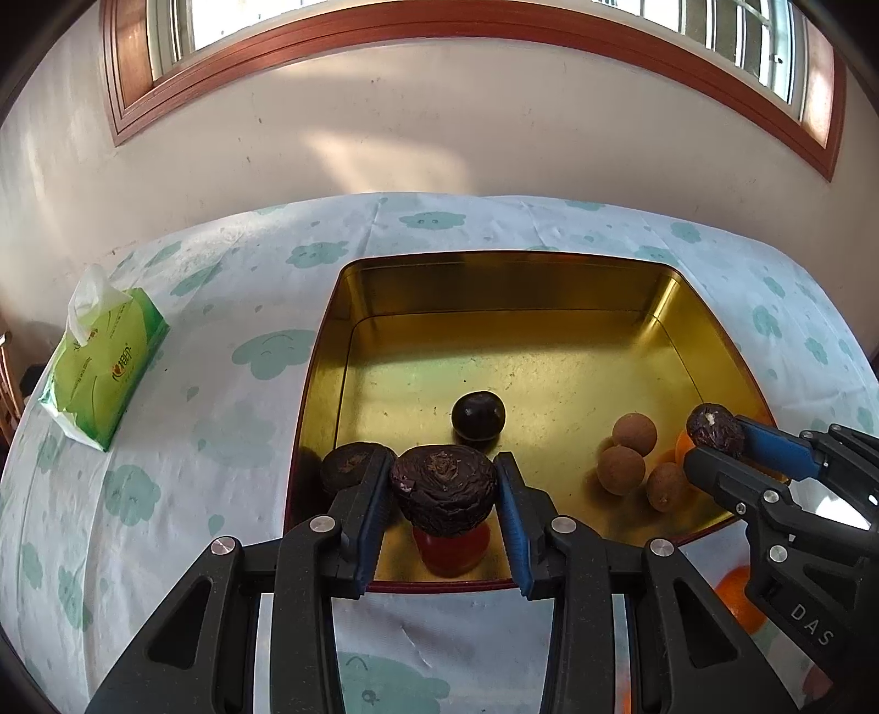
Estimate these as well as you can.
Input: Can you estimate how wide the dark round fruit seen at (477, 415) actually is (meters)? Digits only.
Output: 0.027
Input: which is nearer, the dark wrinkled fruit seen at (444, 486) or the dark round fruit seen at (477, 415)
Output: dark wrinkled fruit
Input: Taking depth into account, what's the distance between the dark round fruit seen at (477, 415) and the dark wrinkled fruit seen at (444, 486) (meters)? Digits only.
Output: 0.065
